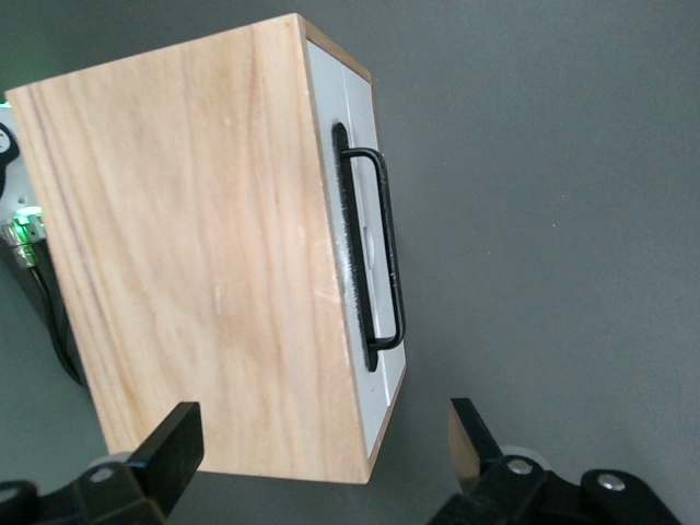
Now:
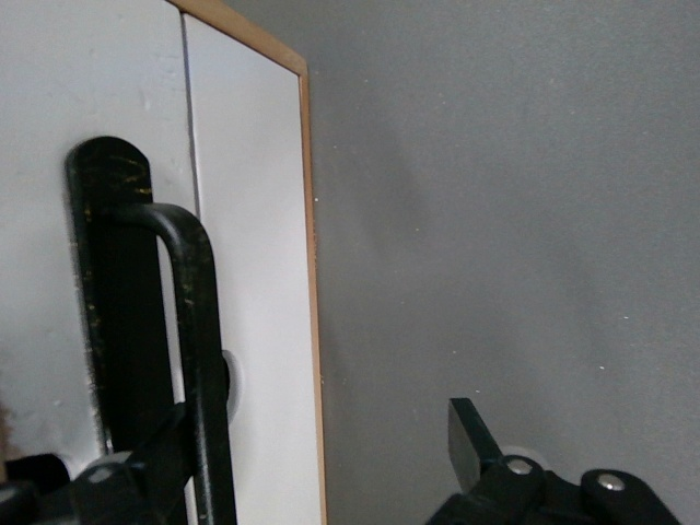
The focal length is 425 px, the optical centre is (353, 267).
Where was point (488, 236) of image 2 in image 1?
[485, 162]
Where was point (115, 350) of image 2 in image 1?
[348, 210]
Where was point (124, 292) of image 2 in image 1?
[347, 187]
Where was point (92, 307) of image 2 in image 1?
[344, 190]
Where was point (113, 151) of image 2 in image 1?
[340, 128]
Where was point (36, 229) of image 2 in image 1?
[331, 157]
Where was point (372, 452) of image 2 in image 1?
[429, 304]
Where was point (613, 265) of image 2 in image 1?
[553, 168]
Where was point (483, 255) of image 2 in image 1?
[484, 173]
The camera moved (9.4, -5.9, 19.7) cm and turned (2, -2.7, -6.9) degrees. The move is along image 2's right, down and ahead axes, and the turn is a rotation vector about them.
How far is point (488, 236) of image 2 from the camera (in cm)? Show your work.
In image 1: (485, 162)
Lens distortion: small
Without the rotation = (485, 162) rotated by (-2, 2.7, 6.9) degrees = (517, 194)
Shift in y = 194 - 236 = -42 px
Pixels from centre = 194 - 267 = -73 px
Depth = (focal length * move down - pixels from centre * move ahead) / shift = (425 * (-5.9) - (-73) * 19.7) / (-42) = (-2507.5 - (-1438.1)) / (-42) = -1069.4 / (-42) = 25.5 cm
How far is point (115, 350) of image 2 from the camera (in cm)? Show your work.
In image 1: (348, 210)
Lens distortion: small
Without the rotation = (348, 210) rotated by (-2, 2.7, 6.9) degrees = (374, 226)
Shift in x = 374 - 115 = 259 px
Pixels from centre = 374 - 353 = 21 px
Depth = (focal length * move right - pixels from centre * move ahead) / shift = (425 * 9.4 - 21 * 19.7) / 259 = (3995 - 413.7) / 259 = 3581.3 / 259 = 13.8 cm
